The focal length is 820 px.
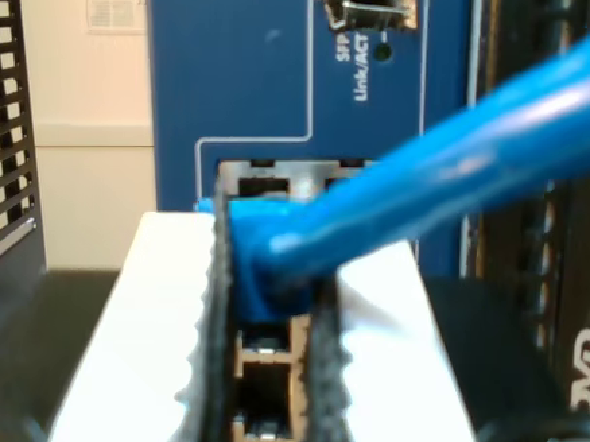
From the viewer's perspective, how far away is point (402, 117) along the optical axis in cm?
11.6

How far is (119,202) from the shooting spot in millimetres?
2345

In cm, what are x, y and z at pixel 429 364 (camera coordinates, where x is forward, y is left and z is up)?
(7.8, -1.3, -1.4)

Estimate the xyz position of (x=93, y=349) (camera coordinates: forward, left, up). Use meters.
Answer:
(0.079, 0.019, -0.012)

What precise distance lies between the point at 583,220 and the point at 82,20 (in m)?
2.330

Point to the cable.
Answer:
(501, 123)

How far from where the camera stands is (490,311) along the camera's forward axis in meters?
0.089

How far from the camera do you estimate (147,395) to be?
0.238ft

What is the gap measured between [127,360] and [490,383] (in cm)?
3.4

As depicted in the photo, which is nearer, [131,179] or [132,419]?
[132,419]

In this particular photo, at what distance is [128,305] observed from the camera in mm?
87

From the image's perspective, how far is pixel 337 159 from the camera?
118 mm

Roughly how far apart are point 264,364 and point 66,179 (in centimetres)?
231.5

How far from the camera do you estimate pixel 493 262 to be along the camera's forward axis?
0.364ft

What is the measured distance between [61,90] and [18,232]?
1.925m

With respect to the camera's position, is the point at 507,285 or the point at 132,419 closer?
the point at 132,419

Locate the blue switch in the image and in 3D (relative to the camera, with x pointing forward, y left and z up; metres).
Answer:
(259,82), at (0.115, 0.005, 0.019)

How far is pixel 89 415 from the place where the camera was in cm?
7.0
